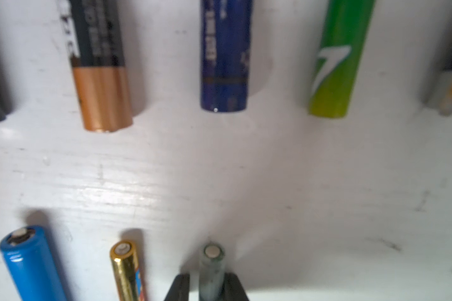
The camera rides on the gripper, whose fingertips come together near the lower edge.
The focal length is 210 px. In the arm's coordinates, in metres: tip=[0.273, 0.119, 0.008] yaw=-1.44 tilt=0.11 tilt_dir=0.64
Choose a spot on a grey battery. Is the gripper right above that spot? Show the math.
Grey battery: at (212, 262)
Where the gripper would land: (203, 285)
Error right in the picture ≈ 0.004 m
Error up in the picture ≈ 0.021 m
Picture right, in the arm's axes = (cos(yaw), sin(yaw)) = (cos(-1.44), sin(-1.44)) = (0.130, -0.991)
Picture up, in the arm's axes = (-sin(yaw), cos(yaw)) = (0.991, 0.130)
Move = error right × picture right + error up × picture up = 0.004 × (0.130, -0.991) + 0.021 × (0.991, 0.130) = (0.021, -0.001) m
New position = tip + move = (0.273, 0.119) + (0.021, -0.001) = (0.294, 0.118) m
Distance to move = √(0.021² + (-0.001)²) = 0.021 m
Lined up (within 0.02 m)? 0.021 ≥ 0.02, so no
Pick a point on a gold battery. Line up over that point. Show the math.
Gold battery: at (129, 284)
Where the gripper would land: (203, 285)
Error right in the picture ≈ -0.029 m
Error up in the picture ≈ 0.009 m
Picture right, in the arm's axes = (cos(yaw), sin(yaw)) = (cos(-1.44), sin(-1.44)) = (0.130, -0.991)
Picture up, in the arm's axes = (-sin(yaw), cos(yaw)) = (0.991, 0.130)
Move = error right × picture right + error up × picture up = -0.029 × (0.130, -0.991) + 0.009 × (0.991, 0.130) = (0.005, 0.030) m
New position = tip + move = (0.273, 0.119) + (0.005, 0.030) = (0.278, 0.149) m
Distance to move = √(0.005² + 0.030²) = 0.030 m
Lined up already (within 0.02 m)? 0.030 ≥ 0.02, so no
